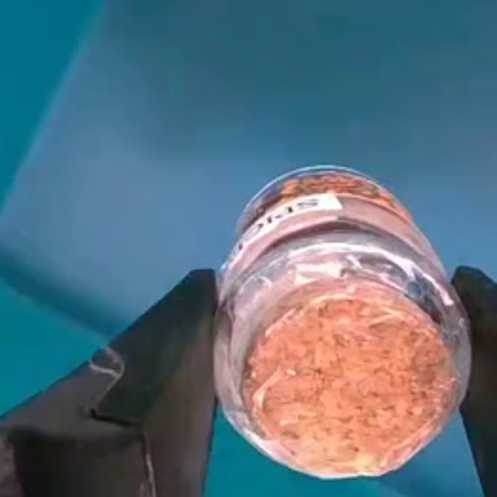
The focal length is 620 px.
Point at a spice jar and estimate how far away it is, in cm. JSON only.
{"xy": [340, 351], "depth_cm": 8.8}
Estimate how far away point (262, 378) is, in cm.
8.9
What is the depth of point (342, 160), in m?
0.202
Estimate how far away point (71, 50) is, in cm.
19.4
